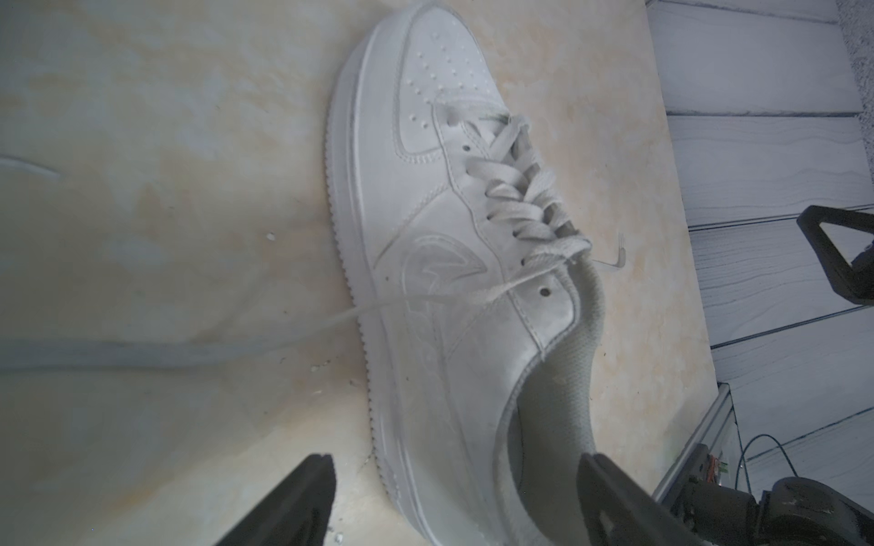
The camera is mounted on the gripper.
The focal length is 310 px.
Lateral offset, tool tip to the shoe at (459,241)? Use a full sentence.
The horizontal offset in the image from the tool tip to the shoe is 0.005m to the right.
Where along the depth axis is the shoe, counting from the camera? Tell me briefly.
The z-distance from the camera to the shoe is 0.131m.
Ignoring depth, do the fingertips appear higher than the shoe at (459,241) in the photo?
No.
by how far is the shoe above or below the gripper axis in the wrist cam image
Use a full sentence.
According to the wrist camera, the shoe sits relative to the claw's center line at 0.046m up.
